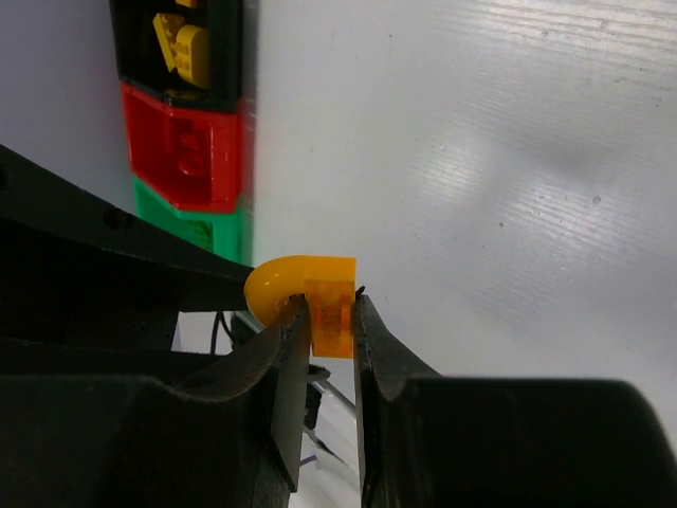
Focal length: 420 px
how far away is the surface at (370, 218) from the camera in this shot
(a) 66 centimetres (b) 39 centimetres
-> (b) 39 centimetres
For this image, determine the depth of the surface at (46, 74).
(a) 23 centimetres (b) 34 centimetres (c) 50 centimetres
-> (c) 50 centimetres
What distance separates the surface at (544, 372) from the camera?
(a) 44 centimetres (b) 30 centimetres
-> (b) 30 centimetres
